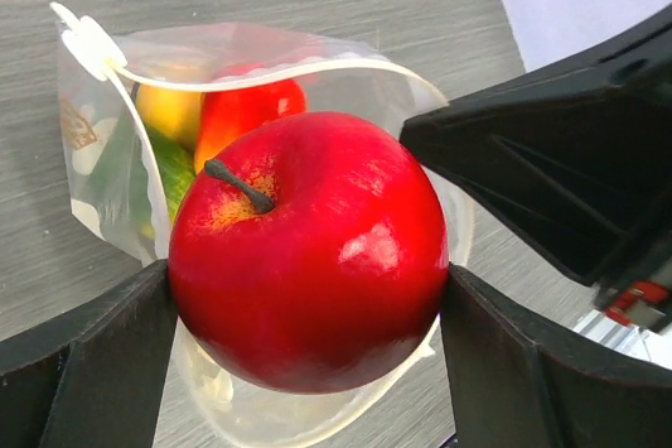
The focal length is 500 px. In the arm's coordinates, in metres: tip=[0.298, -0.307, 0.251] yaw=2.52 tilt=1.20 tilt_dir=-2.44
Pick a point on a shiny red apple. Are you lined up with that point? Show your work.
Shiny red apple: pixel (324, 230)
Where the gripper would land if lowered vertically: (304, 274)
Offset right in the picture ≈ -0.017 m (measured parallel to the ground, though from here the point appears right of the landing spot)
Offset up in the picture ≈ 0.005 m
Picture right, in the arm's axes = (cos(yaw), sin(yaw)) = (cos(2.52), sin(2.52)) = (-0.813, 0.582)
Picture up, in the arm's axes = (-sin(yaw), cos(yaw)) = (-0.582, -0.813)
Move = offset right × picture right + offset up × picture up = -0.017 × (-0.813, 0.582) + 0.005 × (-0.582, -0.813) = (0.011, -0.014) m
Goal = tip + move = (0.298, -0.307) + (0.011, -0.014) = (0.309, -0.321) m
Length of the move = √(0.011² + (-0.014)²) = 0.018 m
Lined up (within 0.02 m)? 0.018 < 0.02, so yes
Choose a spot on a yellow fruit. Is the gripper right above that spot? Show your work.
Yellow fruit: pixel (170, 110)
Where the gripper would land if lowered vertically: (304, 274)
Offset right in the picture ≈ 0.001 m
Offset up in the picture ≈ 0.125 m
Picture right, in the arm's axes = (cos(yaw), sin(yaw)) = (cos(2.52), sin(2.52)) = (-0.813, 0.582)
Picture up, in the arm's axes = (-sin(yaw), cos(yaw)) = (-0.582, -0.813)
Move = offset right × picture right + offset up × picture up = 0.001 × (-0.813, 0.582) + 0.125 × (-0.582, -0.813) = (-0.074, -0.101) m
Goal = tip + move = (0.298, -0.307) + (-0.074, -0.101) = (0.224, -0.408) m
Length of the move = √((-0.074)² + (-0.101)²) = 0.125 m
Lined up (within 0.02 m)? 0.125 ≥ 0.02, so no
